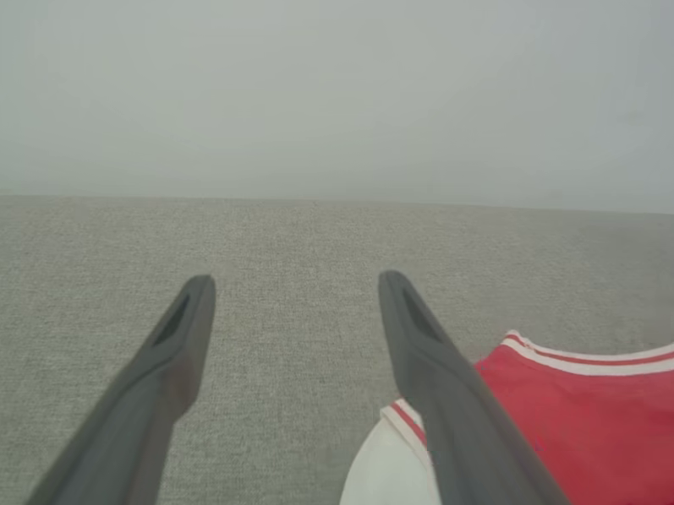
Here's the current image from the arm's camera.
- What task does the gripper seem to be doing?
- Handling or folding a garment
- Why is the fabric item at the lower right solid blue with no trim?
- It isn't blue; it is red and white with striped trim.
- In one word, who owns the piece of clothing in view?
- Unknown
- Taking depth into account, what's the distance between the spot at pixel [352, 442] and the garment located at [665, 438], in cm? Tell me briefly.
- 14.7 cm
